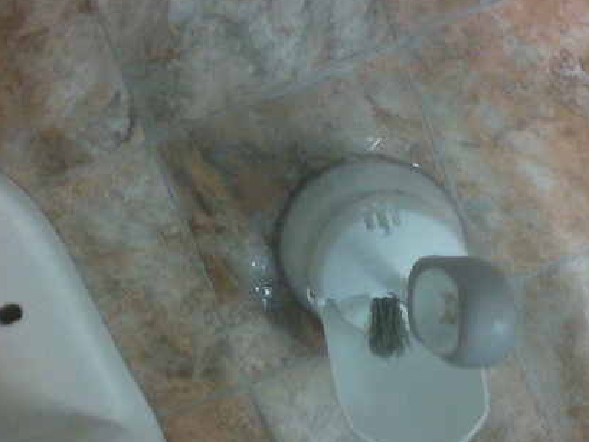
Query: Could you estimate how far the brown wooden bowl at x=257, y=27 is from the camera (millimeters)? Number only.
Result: Brown wooden bowl not found.
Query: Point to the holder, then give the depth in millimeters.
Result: x=378, y=288, 474 mm
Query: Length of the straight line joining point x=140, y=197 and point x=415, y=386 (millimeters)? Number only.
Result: 254
